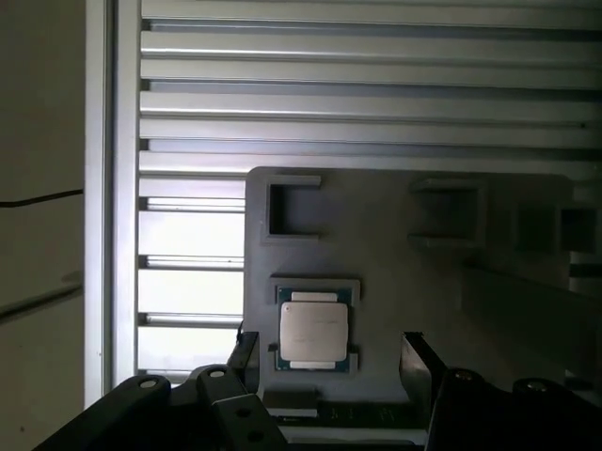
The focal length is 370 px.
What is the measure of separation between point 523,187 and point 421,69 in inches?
4.07

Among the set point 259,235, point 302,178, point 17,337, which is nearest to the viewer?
point 302,178

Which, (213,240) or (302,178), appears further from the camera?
(213,240)

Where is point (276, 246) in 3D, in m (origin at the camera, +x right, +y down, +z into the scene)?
(-0.017, 0.011, 0.243)

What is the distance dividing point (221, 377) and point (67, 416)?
130.5 centimetres

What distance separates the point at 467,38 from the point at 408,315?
18.9 centimetres

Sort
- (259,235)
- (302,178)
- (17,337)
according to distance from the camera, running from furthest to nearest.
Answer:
(17,337), (259,235), (302,178)

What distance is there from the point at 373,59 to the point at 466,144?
3.30 inches

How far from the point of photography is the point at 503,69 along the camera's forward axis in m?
0.247

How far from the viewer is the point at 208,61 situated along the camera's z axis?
0.809 ft

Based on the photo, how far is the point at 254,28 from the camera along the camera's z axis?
0.246 m

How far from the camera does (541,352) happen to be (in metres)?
0.161

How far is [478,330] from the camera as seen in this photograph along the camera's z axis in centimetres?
24.7

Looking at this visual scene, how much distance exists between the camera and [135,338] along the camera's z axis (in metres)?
0.254

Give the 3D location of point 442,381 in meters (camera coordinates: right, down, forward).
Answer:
(0.041, 0.045, 0.109)

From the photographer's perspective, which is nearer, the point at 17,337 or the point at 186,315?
the point at 186,315

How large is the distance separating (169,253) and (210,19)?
15.9 centimetres

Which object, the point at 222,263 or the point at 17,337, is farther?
the point at 17,337

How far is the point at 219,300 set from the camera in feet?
0.828

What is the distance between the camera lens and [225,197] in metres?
0.250

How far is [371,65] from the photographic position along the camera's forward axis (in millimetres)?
247

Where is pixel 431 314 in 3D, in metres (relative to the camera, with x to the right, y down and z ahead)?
(0.086, 0.056, 0.246)

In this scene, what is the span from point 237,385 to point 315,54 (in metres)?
0.217
